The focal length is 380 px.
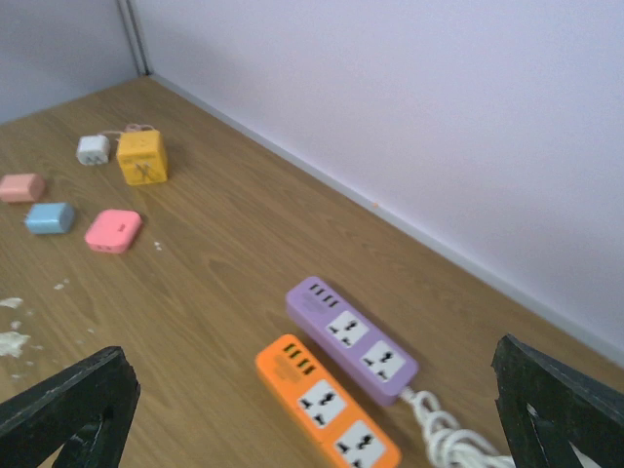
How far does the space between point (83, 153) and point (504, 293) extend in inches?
26.11

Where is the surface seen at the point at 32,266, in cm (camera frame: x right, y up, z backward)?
(-36.0, -4.0, -48.3)

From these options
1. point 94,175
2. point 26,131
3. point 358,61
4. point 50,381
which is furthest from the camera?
point 26,131

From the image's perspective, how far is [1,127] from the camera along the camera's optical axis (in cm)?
68.8

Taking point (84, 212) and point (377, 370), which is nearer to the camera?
point (377, 370)

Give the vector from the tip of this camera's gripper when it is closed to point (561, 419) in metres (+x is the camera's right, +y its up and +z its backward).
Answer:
(0.046, -0.001, 0.026)

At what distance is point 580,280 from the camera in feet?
1.439

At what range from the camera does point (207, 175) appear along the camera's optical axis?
620mm

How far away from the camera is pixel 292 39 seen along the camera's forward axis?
0.533 metres

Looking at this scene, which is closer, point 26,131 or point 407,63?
point 407,63

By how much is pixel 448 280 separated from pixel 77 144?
2.137 ft

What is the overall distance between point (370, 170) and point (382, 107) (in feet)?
0.345

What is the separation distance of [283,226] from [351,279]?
0.129m

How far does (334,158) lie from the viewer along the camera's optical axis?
614mm

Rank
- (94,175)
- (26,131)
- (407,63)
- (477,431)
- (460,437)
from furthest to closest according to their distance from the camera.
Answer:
(26,131) → (94,175) → (407,63) → (477,431) → (460,437)

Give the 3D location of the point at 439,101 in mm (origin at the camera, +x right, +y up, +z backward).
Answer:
(144, 153, -435)

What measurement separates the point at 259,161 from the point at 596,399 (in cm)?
62.6

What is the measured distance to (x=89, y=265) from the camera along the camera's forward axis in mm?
489

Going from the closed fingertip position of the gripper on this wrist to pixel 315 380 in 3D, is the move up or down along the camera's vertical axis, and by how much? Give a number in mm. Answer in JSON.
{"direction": "down", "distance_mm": 108}

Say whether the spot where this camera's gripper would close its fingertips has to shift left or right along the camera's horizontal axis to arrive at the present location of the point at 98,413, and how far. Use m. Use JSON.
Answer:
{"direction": "left", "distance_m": 0.046}

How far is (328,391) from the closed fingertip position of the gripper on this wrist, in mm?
291

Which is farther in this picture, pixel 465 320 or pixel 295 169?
pixel 295 169

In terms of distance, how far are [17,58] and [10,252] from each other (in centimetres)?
44.1

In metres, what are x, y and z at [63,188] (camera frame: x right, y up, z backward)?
(-0.386, 0.073, -0.584)

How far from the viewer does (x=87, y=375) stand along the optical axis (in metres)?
0.079

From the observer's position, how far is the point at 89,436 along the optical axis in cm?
8.3

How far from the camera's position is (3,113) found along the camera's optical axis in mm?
736
